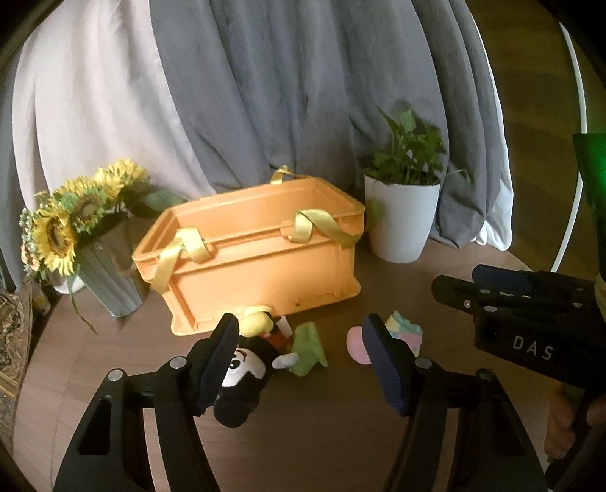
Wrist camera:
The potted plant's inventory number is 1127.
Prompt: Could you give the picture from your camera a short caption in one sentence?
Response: A robot's grippers reach toward soft toys beside an orange crate, with flowers and a plant nearby.

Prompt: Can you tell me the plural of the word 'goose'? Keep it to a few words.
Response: It's 'geese'

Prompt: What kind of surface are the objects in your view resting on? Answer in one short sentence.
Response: They are resting on a brown, wood-look surface.

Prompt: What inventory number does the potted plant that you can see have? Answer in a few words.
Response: Inventory number 1127

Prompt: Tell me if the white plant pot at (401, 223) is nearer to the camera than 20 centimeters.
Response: No

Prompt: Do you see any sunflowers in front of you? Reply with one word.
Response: Yes

